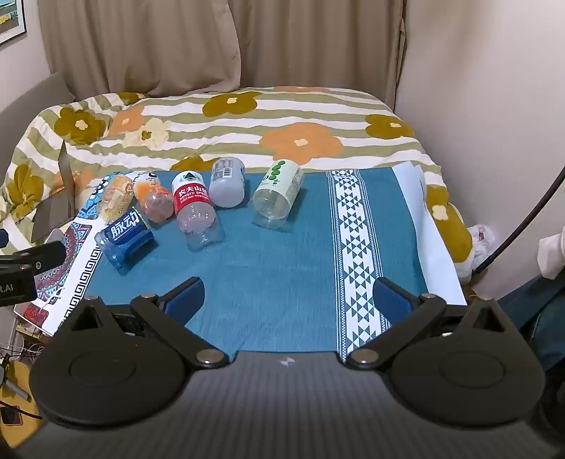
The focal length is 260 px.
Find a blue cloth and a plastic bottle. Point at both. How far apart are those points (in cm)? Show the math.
Blue cloth: at (277, 292), depth ≈ 34.3 cm
Plastic bottle: at (197, 219), depth ≈ 37.0 cm
Gap in the image plane ≈ 15.4 cm
Depth gap = 37.0 - 34.3 = 2.7 cm
Straight-line distance = √(gap in the image plane² + depth gap²) = √(15.4² + 2.7²) = 15.6 cm
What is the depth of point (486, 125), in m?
0.651
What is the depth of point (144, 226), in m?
0.360
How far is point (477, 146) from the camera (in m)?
0.714
